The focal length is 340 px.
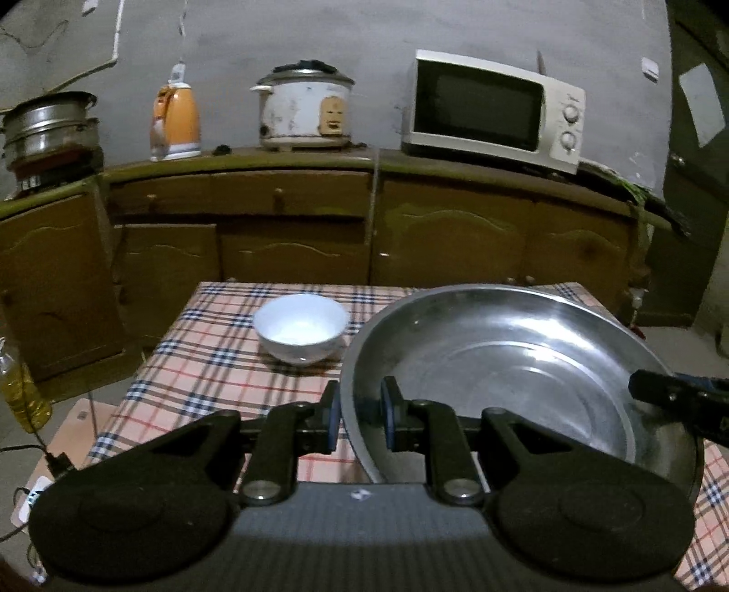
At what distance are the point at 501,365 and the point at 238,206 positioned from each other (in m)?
0.713

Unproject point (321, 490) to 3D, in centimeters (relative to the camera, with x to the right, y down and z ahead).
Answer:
(-0.8, 3.6, 6.0)

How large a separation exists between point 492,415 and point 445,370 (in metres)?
0.110

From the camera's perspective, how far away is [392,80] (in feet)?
3.283

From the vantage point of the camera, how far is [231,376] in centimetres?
43.8

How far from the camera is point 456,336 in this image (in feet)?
0.727

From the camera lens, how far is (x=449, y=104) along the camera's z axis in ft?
2.265

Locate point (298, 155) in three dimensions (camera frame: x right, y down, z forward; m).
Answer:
(-0.150, -0.353, 0.707)

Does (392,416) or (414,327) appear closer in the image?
(392,416)

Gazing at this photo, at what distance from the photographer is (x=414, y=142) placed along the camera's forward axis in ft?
2.442

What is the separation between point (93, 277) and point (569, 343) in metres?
1.138

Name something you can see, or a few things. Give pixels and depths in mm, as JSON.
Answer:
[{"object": "white ceramic bowl", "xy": [300, 326], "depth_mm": 499}]

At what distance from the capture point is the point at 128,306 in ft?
2.981

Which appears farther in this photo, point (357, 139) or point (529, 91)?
point (357, 139)

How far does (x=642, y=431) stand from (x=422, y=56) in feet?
2.716

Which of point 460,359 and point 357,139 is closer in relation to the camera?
point 460,359

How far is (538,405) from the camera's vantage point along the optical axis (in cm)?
18.9

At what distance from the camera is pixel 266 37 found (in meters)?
0.911
